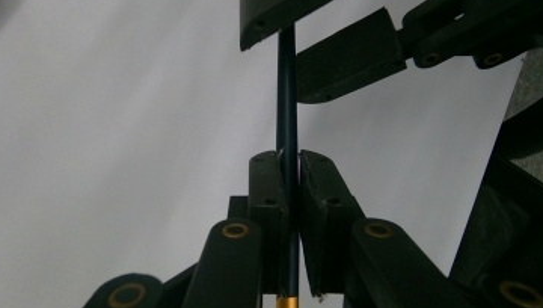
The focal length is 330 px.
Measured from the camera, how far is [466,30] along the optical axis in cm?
10.8

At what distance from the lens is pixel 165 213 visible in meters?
0.172

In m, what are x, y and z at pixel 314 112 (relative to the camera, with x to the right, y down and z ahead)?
(0.025, -0.024, 0.196)

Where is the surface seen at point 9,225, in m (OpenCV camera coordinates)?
(-0.133, 0.036, 0.158)

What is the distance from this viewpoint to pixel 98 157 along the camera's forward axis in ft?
0.562

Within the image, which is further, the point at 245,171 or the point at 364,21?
the point at 245,171

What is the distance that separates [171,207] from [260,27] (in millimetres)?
111

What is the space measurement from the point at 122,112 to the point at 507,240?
308mm

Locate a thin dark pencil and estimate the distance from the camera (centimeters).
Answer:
(285, 98), 9.4 centimeters

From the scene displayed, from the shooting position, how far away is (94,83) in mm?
178

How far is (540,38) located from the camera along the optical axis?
0.112m

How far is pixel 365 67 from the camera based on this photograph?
11.7cm

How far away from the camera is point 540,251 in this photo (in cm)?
26.2

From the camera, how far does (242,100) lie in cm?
19.1

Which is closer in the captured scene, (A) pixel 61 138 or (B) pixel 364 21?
(B) pixel 364 21

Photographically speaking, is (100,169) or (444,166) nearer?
(100,169)

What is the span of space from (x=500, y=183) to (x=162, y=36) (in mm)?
312

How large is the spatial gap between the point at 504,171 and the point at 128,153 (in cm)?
32.8
